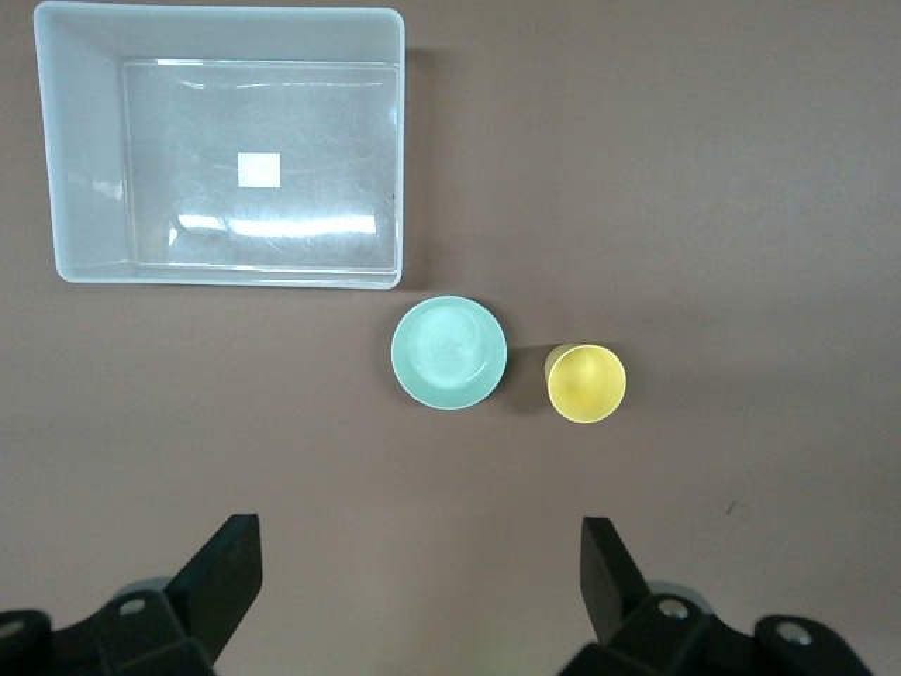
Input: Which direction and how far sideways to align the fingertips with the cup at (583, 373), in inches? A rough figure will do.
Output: 6in right.
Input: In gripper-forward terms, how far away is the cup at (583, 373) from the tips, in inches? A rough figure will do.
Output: Roughly 16in.
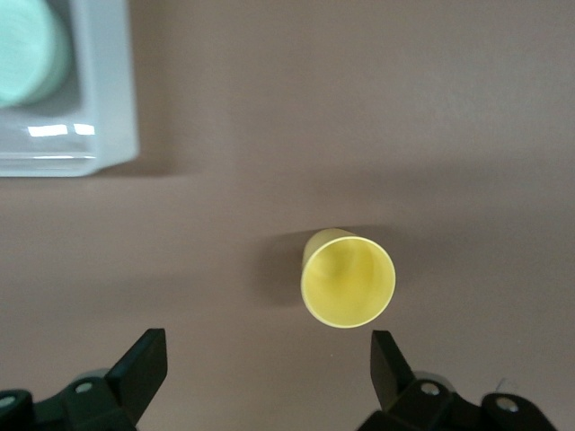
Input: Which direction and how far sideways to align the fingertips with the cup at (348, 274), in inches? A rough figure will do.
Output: 3in right.
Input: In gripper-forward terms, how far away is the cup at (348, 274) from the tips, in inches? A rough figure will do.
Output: Roughly 8in.
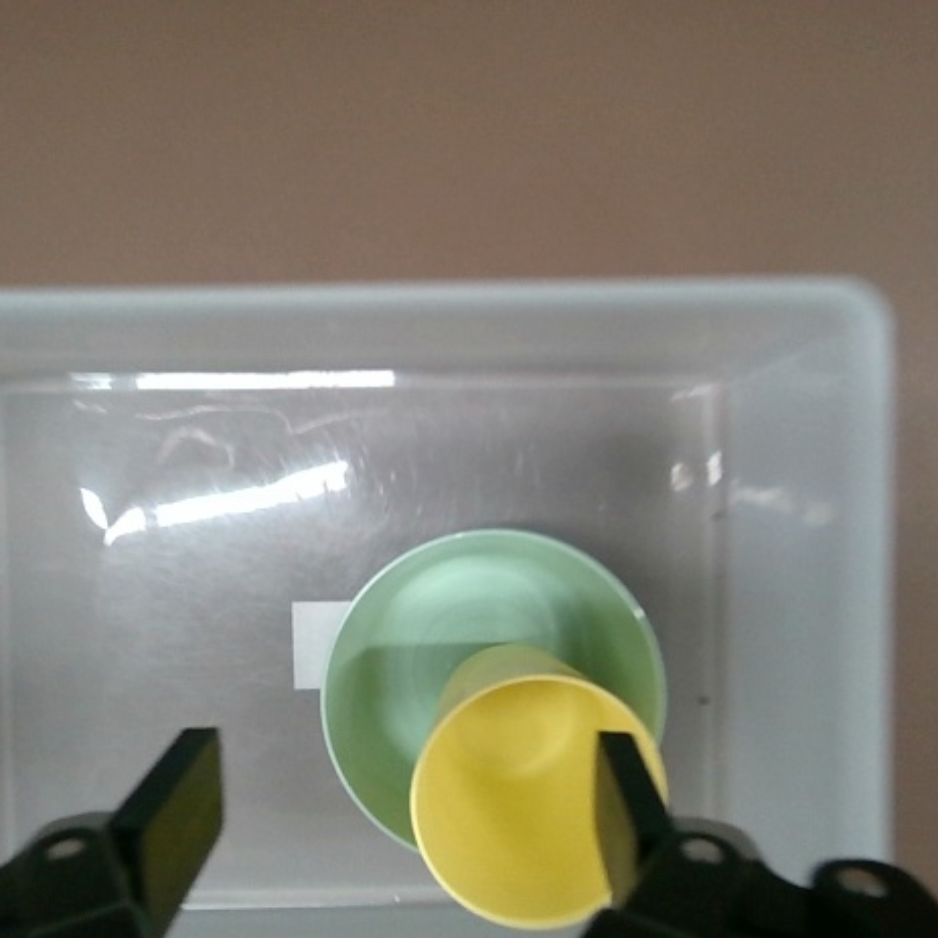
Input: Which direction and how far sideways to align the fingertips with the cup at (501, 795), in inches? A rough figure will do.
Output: 1in right.
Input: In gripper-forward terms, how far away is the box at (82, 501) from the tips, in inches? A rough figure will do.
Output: Roughly 6in.
